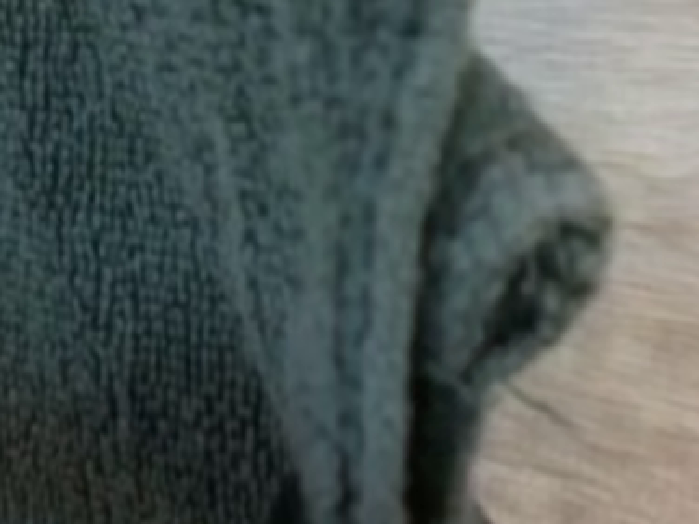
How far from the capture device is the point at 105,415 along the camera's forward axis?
6.09 inches

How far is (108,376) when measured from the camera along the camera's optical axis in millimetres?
154

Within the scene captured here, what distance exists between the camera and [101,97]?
15.3cm

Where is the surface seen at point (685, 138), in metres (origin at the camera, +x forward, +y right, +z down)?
(0.171, 0.050, -0.019)

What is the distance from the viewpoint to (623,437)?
178 millimetres

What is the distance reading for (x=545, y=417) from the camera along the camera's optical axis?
0.585 ft

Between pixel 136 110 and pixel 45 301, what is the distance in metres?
0.030

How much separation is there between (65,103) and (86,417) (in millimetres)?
44

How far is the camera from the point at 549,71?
16.7cm

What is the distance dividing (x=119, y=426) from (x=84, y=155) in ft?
0.123

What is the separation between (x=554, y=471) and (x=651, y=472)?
0.58 inches

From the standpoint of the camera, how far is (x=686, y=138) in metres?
0.171

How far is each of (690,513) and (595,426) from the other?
0.066 feet

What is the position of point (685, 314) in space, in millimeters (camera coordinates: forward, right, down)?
(175, 51, 8)

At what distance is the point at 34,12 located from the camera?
157mm

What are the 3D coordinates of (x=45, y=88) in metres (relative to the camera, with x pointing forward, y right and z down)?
(0.156, -0.042, -0.024)

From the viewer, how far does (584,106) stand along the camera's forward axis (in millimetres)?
170

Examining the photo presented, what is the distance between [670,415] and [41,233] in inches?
3.87
